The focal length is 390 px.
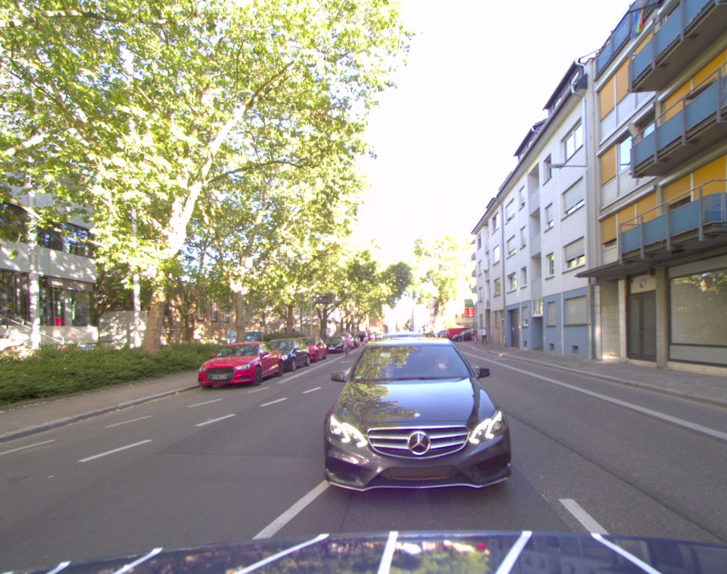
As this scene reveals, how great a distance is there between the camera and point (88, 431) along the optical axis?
7.93m

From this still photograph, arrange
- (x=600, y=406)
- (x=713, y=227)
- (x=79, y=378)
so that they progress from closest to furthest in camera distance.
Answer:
(x=600, y=406), (x=713, y=227), (x=79, y=378)

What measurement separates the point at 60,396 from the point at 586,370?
54.3ft

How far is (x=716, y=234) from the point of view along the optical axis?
8.60 m

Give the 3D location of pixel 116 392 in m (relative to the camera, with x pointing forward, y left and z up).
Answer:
(12.19, 7.33, -3.25)

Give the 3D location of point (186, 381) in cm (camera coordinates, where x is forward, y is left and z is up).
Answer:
(1477, 644, -354)

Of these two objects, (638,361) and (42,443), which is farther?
(638,361)

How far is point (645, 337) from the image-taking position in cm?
1314

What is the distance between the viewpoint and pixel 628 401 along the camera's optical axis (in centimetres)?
846

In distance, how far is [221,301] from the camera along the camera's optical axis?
5505 cm

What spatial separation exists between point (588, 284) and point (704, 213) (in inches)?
349

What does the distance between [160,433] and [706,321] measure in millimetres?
15579

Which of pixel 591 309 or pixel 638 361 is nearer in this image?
pixel 638 361

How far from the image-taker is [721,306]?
1183 centimetres

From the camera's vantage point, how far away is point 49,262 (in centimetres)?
2635

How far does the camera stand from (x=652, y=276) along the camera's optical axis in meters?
12.7

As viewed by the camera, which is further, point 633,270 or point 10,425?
point 633,270

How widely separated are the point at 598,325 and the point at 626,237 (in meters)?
5.55

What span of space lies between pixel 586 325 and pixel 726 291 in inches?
244

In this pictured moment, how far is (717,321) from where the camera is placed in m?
11.8

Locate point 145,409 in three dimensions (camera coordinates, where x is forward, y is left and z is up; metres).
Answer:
(9.97, 5.35, -3.11)

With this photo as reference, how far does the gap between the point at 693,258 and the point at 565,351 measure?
9814mm

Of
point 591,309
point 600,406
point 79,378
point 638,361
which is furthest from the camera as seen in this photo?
point 591,309
